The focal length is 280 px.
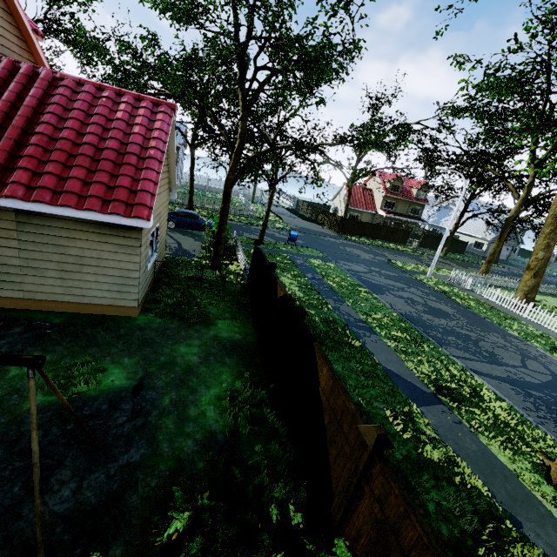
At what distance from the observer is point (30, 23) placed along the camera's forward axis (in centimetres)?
1039

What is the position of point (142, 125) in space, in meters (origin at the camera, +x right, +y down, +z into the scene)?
(-4.24, -4.76, 8.68)

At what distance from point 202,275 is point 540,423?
1265 centimetres

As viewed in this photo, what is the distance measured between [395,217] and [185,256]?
36.6 metres

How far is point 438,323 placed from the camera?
14.8 metres

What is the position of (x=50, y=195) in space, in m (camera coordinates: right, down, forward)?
(-5.68, -2.07, 6.93)

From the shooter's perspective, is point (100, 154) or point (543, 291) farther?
point (543, 291)

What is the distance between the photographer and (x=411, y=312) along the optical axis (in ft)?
50.9

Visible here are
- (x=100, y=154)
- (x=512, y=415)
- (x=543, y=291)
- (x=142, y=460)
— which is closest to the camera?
(x=142, y=460)

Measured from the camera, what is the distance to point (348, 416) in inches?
154

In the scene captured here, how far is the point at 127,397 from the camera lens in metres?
5.99

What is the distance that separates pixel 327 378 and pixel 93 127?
929 cm

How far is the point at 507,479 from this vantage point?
20.7 feet

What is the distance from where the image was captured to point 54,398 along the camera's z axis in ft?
18.6

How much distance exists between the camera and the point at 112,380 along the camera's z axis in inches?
250

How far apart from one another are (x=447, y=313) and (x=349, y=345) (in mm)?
9621

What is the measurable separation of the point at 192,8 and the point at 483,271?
3223 centimetres

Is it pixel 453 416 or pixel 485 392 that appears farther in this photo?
pixel 485 392

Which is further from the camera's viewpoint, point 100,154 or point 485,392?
point 485,392

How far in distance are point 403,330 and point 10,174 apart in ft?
47.9

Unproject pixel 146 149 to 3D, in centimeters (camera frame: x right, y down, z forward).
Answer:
(-401, -393, 846)

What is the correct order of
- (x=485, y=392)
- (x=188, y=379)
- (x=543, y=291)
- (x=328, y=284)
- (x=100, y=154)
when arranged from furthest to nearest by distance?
(x=543, y=291)
(x=328, y=284)
(x=485, y=392)
(x=100, y=154)
(x=188, y=379)

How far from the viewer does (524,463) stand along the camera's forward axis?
6.90 m
